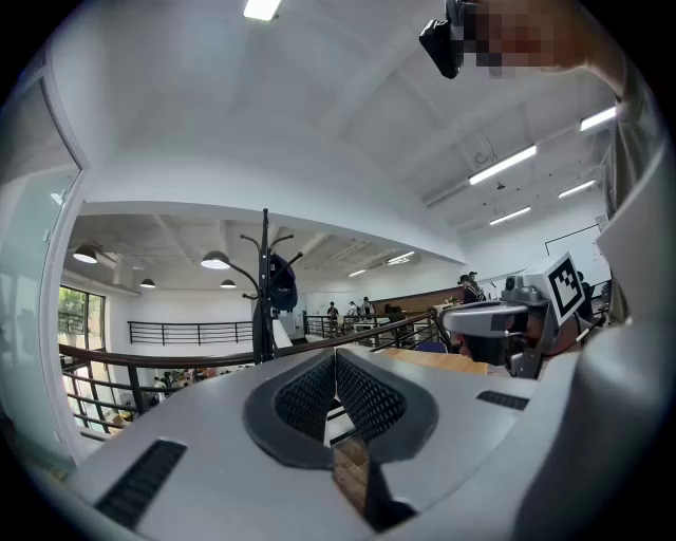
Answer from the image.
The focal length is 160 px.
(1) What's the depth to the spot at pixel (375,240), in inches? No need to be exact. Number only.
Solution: 85
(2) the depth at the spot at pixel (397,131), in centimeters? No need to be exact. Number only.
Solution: 192
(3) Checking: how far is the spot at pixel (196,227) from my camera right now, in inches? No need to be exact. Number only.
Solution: 121
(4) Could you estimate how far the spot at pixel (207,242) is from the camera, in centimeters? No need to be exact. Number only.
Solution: 372
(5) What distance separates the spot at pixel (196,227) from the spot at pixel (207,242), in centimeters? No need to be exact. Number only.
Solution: 73
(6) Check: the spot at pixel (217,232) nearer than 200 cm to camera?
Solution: No
